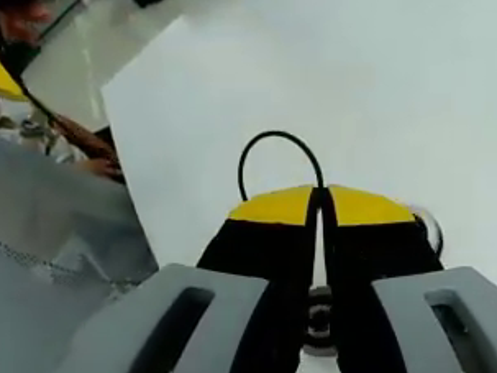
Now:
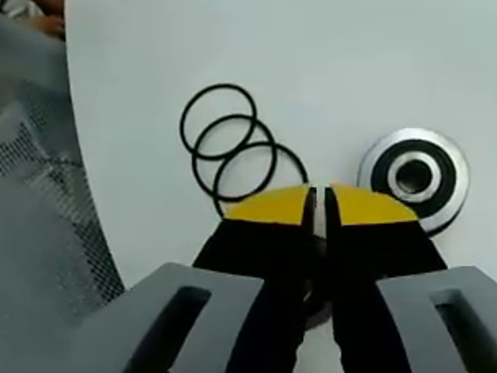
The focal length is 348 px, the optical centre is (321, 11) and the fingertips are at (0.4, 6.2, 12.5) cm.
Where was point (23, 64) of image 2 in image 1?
[80, 201]
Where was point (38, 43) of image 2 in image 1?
[99, 186]
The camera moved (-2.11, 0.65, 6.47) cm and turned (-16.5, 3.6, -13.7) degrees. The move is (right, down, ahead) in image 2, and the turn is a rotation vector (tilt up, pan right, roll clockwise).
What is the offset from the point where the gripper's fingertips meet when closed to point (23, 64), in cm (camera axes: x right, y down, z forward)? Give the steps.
Match in image 1: (80, 201)
Lens distortion: too large to triangulate
Depth by eye ≈ 19.7 cm
Right of the camera ≈ -23.5 cm
Down from the camera ≈ 4.2 cm
From the fingertips = (right, down, depth) − fingertips = (-23.5, 4.2, 19.7) − (0.4, 6.2, 12.5) = (-23.9, -2.0, 7.2) cm
Is that point where the fingertips would close? no
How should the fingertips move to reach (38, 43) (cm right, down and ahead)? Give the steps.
Match in image 1: (99, 186)
Lens distortion: too large to triangulate
Depth by eye ≈ 22.5 cm
Right of the camera ≈ -24.3 cm
Down from the camera ≈ 2.8 cm
From the fingertips = (right, down, depth) − fingertips = (-24.3, 2.8, 22.5) − (0.4, 6.2, 12.5) = (-24.7, -3.4, 10.0) cm
Is that point where the fingertips would close? no
